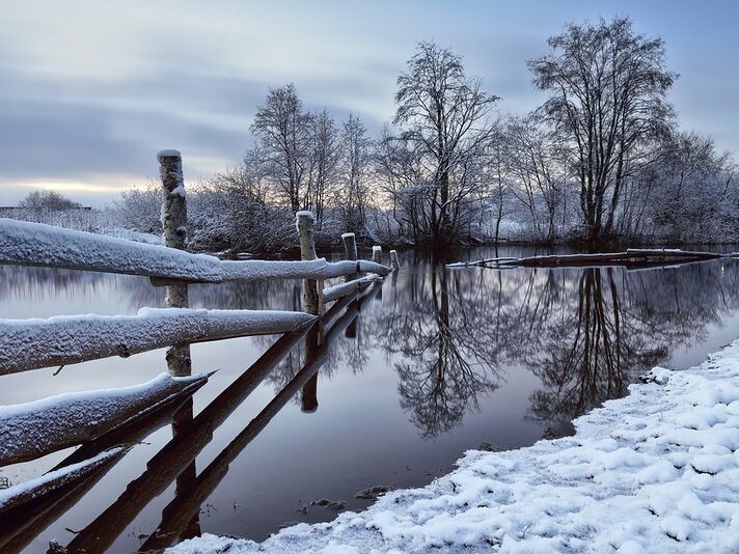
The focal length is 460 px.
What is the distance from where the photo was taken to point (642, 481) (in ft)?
7.11

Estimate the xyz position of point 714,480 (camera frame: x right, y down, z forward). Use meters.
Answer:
(1.62, 0.96, 2.10)

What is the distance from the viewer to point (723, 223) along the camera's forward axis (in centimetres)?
3451

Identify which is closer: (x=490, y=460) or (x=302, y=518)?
(x=302, y=518)

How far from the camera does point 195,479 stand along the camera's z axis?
244cm

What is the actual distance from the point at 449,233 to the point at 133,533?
1179 inches

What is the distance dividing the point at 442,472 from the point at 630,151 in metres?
28.0

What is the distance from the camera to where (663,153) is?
79.2ft

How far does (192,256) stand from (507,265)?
606 inches

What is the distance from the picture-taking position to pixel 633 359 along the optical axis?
15.7 ft

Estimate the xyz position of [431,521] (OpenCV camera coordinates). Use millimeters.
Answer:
(263, 1037, 1935)

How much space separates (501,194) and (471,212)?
460 cm

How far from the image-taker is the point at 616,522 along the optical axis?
5.97 feet

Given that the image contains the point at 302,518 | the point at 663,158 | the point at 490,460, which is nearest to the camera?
the point at 302,518

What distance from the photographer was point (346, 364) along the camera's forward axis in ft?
16.4

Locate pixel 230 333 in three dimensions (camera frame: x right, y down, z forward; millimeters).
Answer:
(-1213, 496, 4047)

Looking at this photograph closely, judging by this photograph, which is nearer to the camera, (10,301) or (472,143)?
(10,301)

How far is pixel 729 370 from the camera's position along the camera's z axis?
401 centimetres

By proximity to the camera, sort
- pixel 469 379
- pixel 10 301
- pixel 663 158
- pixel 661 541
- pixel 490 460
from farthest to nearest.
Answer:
pixel 663 158
pixel 10 301
pixel 469 379
pixel 490 460
pixel 661 541

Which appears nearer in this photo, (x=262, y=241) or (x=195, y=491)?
(x=195, y=491)

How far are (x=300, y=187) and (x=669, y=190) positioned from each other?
25.7 meters

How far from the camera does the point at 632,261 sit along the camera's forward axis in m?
17.9

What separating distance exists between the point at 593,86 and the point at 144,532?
1139 inches
